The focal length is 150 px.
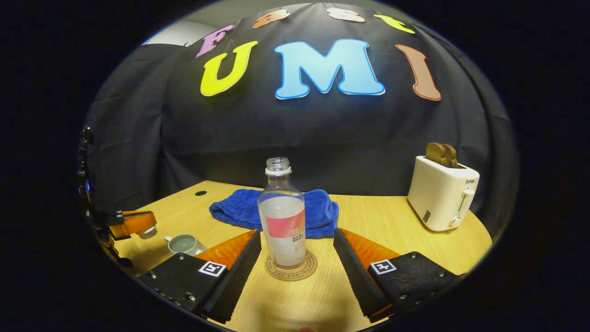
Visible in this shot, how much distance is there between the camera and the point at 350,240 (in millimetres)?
111

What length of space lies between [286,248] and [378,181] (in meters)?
0.418

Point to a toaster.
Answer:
(443, 194)

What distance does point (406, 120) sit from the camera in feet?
1.184

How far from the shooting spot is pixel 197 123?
0.608m

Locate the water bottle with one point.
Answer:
(282, 217)

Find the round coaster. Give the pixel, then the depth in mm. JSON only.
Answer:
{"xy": [291, 271], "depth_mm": 195}

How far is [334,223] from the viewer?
29.1 cm

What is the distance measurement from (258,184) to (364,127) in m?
0.482

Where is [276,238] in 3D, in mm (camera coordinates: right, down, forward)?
(-25, 101, 173)

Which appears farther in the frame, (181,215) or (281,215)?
(181,215)

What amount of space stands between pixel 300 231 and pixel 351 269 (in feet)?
0.351

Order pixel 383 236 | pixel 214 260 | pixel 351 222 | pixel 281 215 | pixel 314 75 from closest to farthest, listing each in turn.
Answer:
1. pixel 214 260
2. pixel 281 215
3. pixel 383 236
4. pixel 351 222
5. pixel 314 75

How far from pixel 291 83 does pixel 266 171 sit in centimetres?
45.3

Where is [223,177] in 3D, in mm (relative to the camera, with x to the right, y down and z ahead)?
(-353, 42, 666)

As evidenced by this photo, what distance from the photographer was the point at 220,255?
0.085 m

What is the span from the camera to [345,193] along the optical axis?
513mm

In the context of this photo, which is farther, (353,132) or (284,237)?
(353,132)

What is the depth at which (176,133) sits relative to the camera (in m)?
0.677

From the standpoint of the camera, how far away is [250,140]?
0.565 metres
